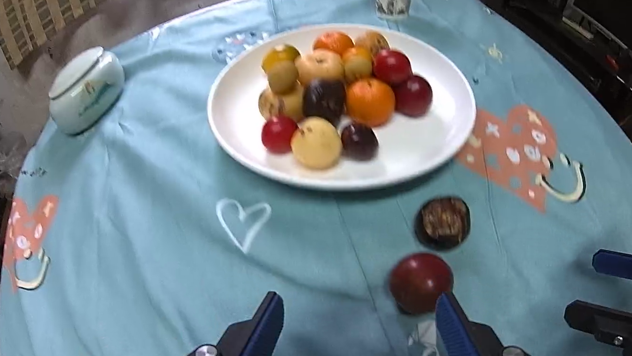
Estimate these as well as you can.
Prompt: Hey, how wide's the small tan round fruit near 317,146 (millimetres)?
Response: roughly 37 mm

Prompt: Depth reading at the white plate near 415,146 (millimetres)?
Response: roughly 248 mm

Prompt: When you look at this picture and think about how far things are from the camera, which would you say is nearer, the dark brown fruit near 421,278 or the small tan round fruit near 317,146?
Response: the dark brown fruit

